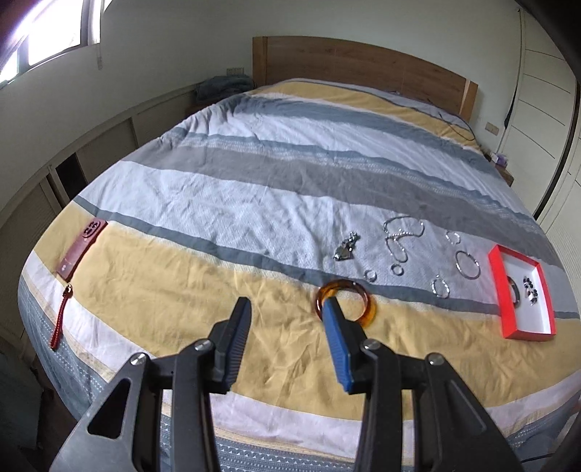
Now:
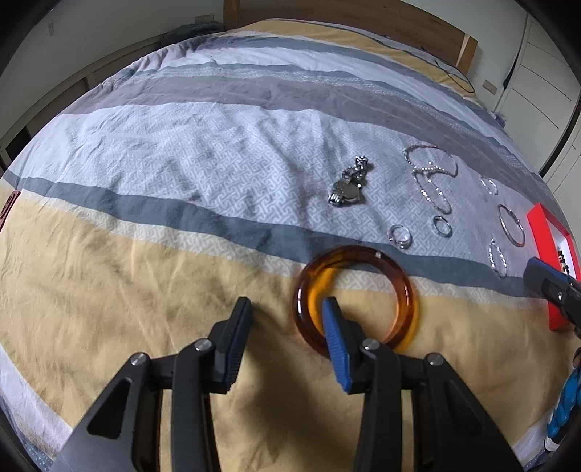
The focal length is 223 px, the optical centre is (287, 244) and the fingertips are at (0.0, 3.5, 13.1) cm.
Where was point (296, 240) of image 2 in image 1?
[317, 276]
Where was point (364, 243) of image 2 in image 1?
[349, 278]
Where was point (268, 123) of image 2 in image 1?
[302, 208]
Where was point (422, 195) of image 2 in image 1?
[388, 252]
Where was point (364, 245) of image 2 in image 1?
[349, 279]
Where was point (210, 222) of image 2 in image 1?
[276, 266]
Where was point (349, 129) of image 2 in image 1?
[349, 211]
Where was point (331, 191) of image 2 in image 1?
[335, 252]
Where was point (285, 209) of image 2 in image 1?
[312, 262]
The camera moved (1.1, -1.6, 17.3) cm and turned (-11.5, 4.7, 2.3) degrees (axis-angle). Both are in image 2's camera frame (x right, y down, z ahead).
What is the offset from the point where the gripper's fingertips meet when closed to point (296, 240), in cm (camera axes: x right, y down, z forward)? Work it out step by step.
Same point in image 1: (317, 276)
Lens distortion: too large to triangulate
Depth ≈ 14.5 cm
Right of the camera = (x - centre x) × depth / focal length = (296 - 287) × 14.5 / 223 = 0.6 cm
Down from the camera = (y - centre y) × depth / focal length = (240 - 244) × 14.5 / 223 = -0.3 cm
Offset = (right, down, depth) - fingertips = (0.6, -0.3, 14.5) - (0.0, 3.5, 13.1) = (0.6, -3.8, 1.4) cm
Between the fingers? no
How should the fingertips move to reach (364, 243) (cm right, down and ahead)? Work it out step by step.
Same point in image 1: (349, 278)
Lens distortion: small
Without the rotation = (349, 278) rotated by (11.5, -4.7, -2.3) degrees = (330, 231)
Parallax in x = 330 - 364 = -34 px
Pixels from centre = 330 - 287 = 43 px
Depth = (focal length × move right - pixels from centre × move ahead) / parallax = (223 × 1.1 - 43 × 17.3) / (-34) = (245.3 - 743.9) / (-34) = -498.6 / (-34) = 14.7 cm
Right of the camera = (x - centre x) × depth / focal length = (364 - 287) × 14.7 / 223 = 5.1 cm
Down from the camera = (y - centre y) × depth / focal length = (243 - 244) × 14.7 / 223 = -0.1 cm
Offset = (right, down, depth) - fingertips = (5.1, -0.1, 14.7) - (0.0, 3.5, 13.1) = (5.1, -3.6, 1.6) cm
Between the fingers? no
